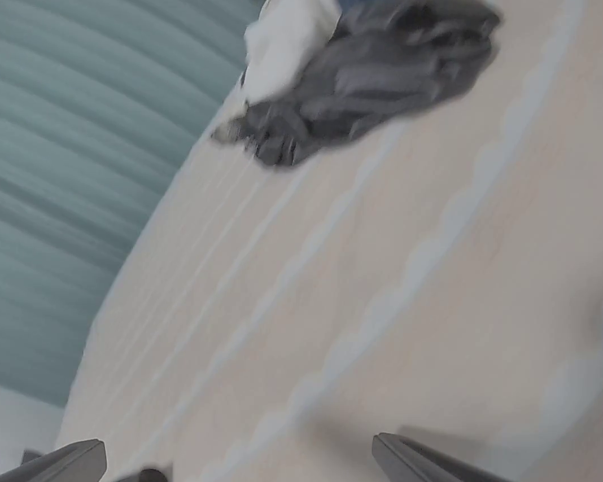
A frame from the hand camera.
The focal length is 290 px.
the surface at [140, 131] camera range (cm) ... 128.3
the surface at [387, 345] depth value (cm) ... 11.9
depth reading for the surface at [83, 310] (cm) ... 145.8
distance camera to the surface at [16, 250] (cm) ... 116.7
